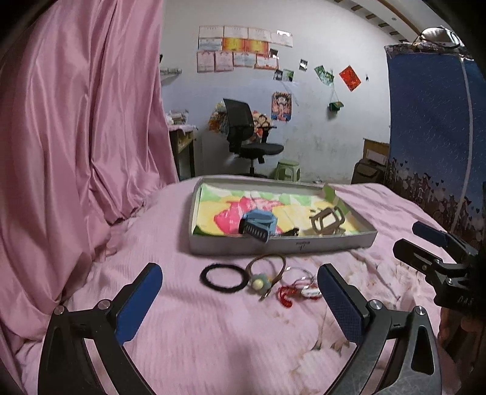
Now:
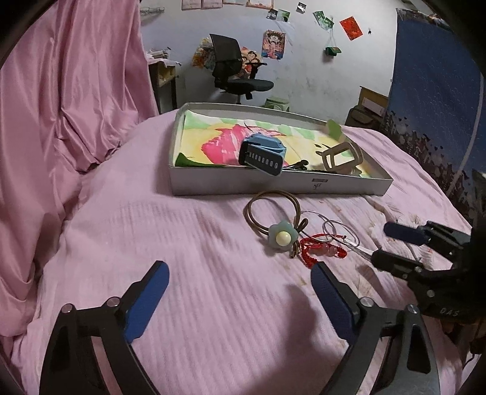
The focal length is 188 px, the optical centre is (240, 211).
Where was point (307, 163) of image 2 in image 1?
[298, 229]
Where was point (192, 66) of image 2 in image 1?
[208, 130]
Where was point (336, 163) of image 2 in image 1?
[324, 225]
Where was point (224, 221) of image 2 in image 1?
[226, 274]
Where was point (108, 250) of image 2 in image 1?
hidden
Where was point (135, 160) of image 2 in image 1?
[161, 224]
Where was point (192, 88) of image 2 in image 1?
[208, 152]
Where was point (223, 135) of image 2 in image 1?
[232, 207]
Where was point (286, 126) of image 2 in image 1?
[286, 195]
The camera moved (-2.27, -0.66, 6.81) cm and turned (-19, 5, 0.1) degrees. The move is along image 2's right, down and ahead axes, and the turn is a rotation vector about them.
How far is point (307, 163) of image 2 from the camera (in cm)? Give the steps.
Match in image 1: (298, 229)
Lens distortion: too large to triangulate
Depth: about 24.5 cm
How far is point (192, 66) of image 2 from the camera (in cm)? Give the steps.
Match in image 1: (208, 130)
Lens distortion: too large to triangulate
Depth: about 141.4 cm
